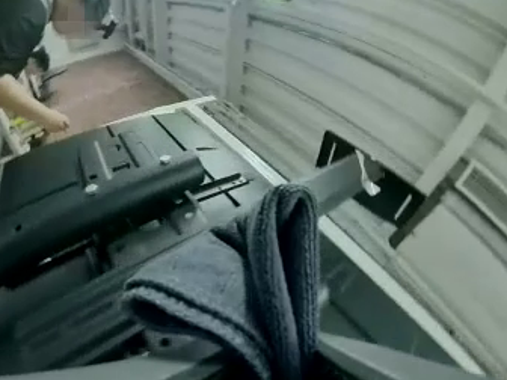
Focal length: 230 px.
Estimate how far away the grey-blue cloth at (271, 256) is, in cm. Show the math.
Actual span ≈ 6.4 cm
Edges: (217, 343), (311, 194)
Span in the image = sqrt((311 - 217)^2 + (343 - 194)^2) = 176 px
Distance from the camera = focal length * actual span / span in the image = 230 * 6.4 / 176 = 8.4 cm
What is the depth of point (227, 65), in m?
2.033
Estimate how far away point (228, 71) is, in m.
2.095
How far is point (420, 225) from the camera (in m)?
1.191
